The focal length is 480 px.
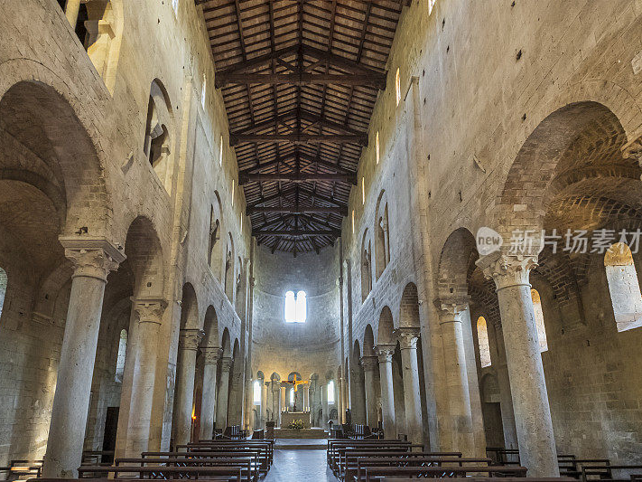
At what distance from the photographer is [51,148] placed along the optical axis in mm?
9017

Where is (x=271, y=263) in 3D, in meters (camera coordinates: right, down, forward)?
(-3.76, 1.71, 36.55)

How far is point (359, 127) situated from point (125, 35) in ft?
49.8

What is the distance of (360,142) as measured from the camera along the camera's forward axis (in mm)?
22931

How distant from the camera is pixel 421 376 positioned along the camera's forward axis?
22449mm

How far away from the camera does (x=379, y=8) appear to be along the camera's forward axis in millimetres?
16526

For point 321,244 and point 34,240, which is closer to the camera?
point 34,240

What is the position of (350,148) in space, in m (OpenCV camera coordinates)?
(1.54, -4.77, 25.10)

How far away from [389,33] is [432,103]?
606 cm

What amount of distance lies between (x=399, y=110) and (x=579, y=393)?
10122 millimetres

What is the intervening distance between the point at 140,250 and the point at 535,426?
30.2 feet

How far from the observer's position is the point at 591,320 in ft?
42.8

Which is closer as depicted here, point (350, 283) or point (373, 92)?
point (373, 92)

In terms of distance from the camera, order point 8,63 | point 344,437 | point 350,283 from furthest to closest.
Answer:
point 350,283 → point 344,437 → point 8,63

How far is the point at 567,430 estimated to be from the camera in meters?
13.7

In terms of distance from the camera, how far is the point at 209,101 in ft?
58.0

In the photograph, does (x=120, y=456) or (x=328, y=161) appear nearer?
(x=120, y=456)

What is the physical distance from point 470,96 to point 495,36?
140 centimetres

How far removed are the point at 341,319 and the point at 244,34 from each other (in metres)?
18.1

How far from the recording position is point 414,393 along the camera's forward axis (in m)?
15.4

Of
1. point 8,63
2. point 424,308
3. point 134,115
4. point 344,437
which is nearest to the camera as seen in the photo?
point 8,63

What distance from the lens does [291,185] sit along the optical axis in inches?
1190

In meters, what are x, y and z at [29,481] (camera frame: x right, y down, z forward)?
(-3.09, 2.55, 5.10)
